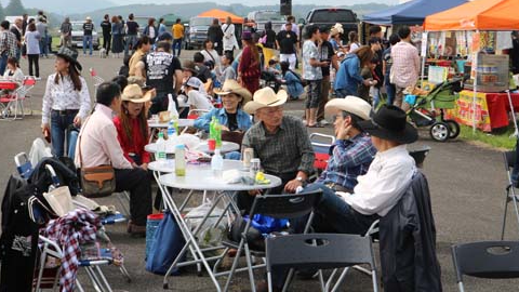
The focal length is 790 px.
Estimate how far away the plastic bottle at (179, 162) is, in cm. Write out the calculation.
Opposite edges: (180, 144), (180, 176)
Real size ≈ 26.9 cm
Size in the image = 176 − 144 = 32 px
Depth = focal length × real size ÷ size in the image = 790 × 26.9 ÷ 32 = 664.1 cm
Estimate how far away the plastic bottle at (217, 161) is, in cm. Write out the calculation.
Opposite edges: (217, 147), (217, 175)
Real size ≈ 23.5 cm
Size in the image = 175 − 147 = 28 px
Depth = focal length × real size ÷ size in the image = 790 × 23.5 ÷ 28 = 663.0 cm
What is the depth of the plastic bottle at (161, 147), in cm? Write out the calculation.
Opposite edges: (158, 131), (161, 160)
Real size ≈ 27.8 cm
Size in the image = √((161 − 158)² + (160 − 131)²) = 29 px
Depth = focal length × real size ÷ size in the image = 790 × 27.8 ÷ 29 = 757.3 cm
